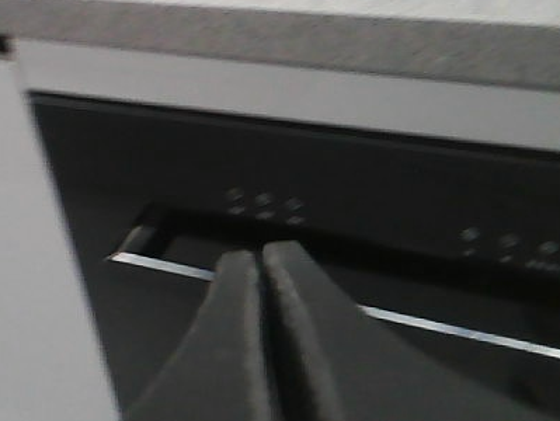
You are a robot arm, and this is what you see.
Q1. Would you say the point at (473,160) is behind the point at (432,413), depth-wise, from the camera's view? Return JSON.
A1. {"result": true}

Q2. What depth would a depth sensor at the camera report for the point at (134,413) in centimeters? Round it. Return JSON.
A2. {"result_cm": 7}

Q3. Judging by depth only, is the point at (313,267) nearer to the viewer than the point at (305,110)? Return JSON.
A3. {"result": true}

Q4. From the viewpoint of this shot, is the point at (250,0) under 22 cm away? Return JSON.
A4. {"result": false}

